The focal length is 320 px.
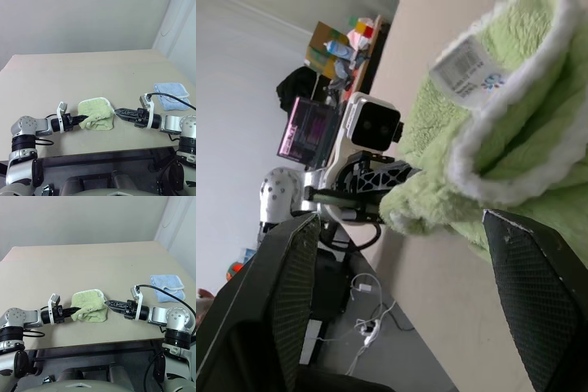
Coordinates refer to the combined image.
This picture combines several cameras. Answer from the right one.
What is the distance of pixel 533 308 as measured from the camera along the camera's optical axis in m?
0.07

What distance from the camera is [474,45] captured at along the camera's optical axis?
0.17 m

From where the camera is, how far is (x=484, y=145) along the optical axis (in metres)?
0.12

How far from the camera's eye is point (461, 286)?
0.23 metres

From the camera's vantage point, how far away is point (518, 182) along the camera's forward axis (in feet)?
0.40

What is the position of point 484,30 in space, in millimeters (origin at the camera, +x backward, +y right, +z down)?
(-171, 49, -87)

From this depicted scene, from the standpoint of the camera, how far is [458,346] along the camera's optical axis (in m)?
0.21

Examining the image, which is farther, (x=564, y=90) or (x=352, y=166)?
(x=352, y=166)

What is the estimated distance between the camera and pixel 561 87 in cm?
12.5

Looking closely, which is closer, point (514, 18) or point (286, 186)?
point (514, 18)

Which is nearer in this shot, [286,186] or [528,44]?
[528,44]

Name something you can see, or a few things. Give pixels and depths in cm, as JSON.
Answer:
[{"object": "white label", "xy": [468, 64], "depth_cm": 17.3}]

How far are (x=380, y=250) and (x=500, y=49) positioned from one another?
274 millimetres

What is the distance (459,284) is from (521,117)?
0.14 meters

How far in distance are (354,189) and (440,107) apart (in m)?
0.12

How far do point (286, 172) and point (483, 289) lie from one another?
0.836ft

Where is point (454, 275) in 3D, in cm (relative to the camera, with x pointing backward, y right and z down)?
(-23.6, 4.6, 5.8)

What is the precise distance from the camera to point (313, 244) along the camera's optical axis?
0.304 ft
